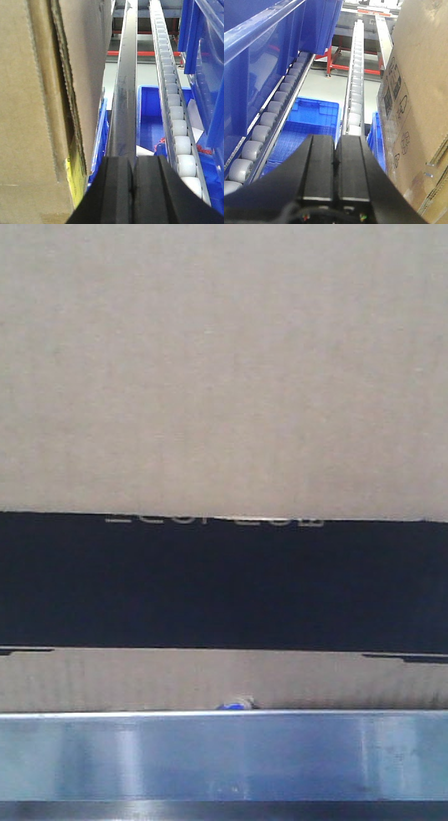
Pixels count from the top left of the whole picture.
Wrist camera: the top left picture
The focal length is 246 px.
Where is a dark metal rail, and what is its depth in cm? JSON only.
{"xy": [125, 93], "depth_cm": 41.3}
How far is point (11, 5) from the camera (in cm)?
11.4
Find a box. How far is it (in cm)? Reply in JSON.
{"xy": [25, 89], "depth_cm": 13.7}
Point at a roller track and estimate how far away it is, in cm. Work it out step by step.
Position in the image: (172, 114)
Edges: (160, 106), (184, 100)
Apparent span = sqrt((184 - 160)**2 + (106 - 100)**2) = 25 px
Real span ~ 4.5 cm
Depth = focal length * real span / apparent span = 246 * 4.5 / 25 = 44.3 cm
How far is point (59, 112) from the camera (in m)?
0.150
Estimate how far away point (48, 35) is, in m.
0.132
